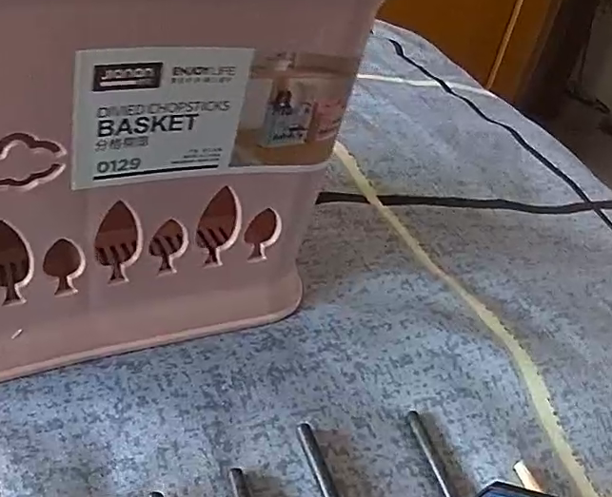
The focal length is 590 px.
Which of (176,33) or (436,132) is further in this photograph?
(436,132)

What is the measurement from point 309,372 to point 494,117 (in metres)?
0.309

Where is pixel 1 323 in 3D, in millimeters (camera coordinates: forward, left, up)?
(136, 78, -16)

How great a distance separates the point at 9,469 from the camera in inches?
4.63

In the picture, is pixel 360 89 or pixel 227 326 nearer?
pixel 227 326

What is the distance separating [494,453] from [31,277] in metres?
0.138

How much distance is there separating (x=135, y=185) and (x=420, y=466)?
0.104 m

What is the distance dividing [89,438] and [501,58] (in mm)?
1808

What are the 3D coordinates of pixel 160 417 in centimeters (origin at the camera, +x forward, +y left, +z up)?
(14.1, 3.7, -4.3)

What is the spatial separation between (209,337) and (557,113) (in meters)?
3.412

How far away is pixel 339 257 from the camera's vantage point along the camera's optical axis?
0.215 meters

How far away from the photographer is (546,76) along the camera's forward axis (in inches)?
115.05

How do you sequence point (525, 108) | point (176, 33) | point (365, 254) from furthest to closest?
point (525, 108)
point (365, 254)
point (176, 33)

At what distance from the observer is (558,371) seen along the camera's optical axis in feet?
0.651

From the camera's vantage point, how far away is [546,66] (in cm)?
288.2

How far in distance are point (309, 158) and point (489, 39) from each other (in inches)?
66.20

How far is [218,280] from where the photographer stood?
6.58 inches

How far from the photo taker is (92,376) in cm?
14.7

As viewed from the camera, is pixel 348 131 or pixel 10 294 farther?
pixel 348 131

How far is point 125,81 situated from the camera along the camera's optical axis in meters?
0.115

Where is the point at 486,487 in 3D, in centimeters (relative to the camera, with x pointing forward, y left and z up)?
(13.8, -4.9, -5.8)

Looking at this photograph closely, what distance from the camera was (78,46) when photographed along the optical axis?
10.5cm

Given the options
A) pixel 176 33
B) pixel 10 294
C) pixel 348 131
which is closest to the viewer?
pixel 176 33
